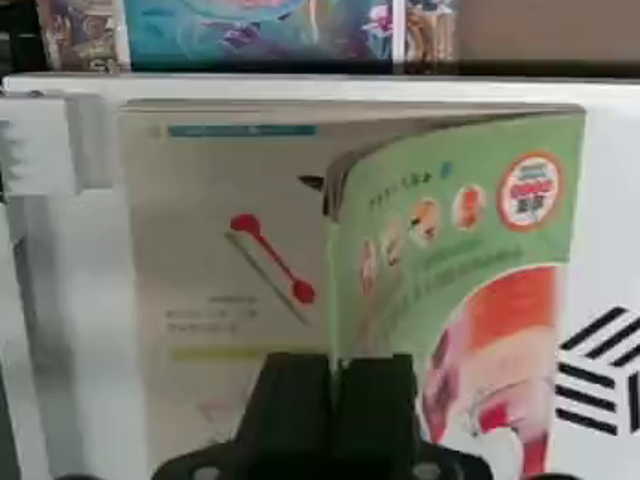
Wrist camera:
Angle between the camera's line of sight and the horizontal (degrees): 66 deg
